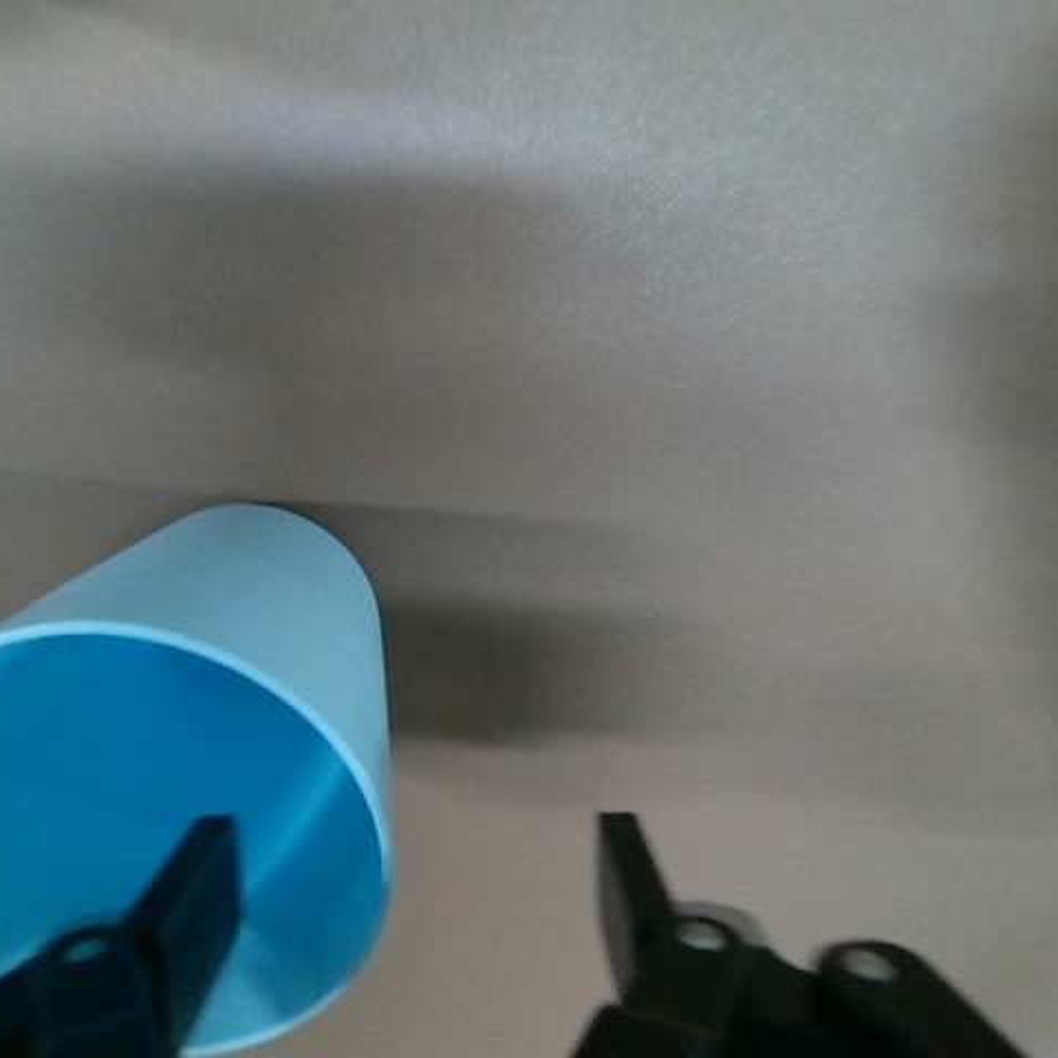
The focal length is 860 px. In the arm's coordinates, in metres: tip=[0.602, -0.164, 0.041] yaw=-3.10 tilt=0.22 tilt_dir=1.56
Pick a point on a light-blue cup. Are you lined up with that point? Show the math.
Light-blue cup: at (197, 677)
Spot straight below the gripper: (430, 708)
Error right in the image ≈ -0.058 m
Error up in the image ≈ 0.008 m
Image right, in the arm's axes = (cos(yaw), sin(yaw)) = (cos(-3.10), sin(-3.10)) = (-0.999, -0.042)
Image up, in the arm's axes = (-sin(yaw), cos(yaw)) = (0.042, -0.999)
Move = error right * image right + error up * image up = -0.058 * (-0.999, -0.042) + 0.008 * (0.042, -0.999) = (0.058, -0.006) m
Target = tip + move = (0.602, -0.164) + (0.058, -0.006) = (0.660, -0.170) m
Length of the move = sqrt(0.058^2 + (-0.006)^2) = 0.058 m
Lined up (within 0.02 m)? 0.058 >= 0.02, so no
